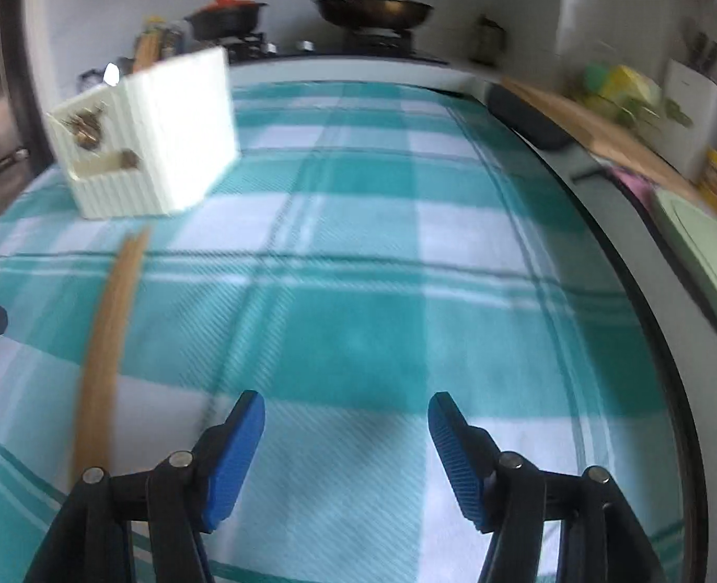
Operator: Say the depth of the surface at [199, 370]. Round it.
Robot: I'd estimate 14 centimetres.
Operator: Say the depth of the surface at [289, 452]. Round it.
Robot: I'd estimate 12 centimetres.
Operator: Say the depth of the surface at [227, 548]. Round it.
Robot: I'd estimate 9 centimetres.
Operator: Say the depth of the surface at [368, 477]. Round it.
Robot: I'd estimate 11 centimetres.
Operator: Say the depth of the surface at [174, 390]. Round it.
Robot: I'd estimate 13 centimetres.
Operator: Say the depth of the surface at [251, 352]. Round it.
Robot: I'd estimate 15 centimetres.
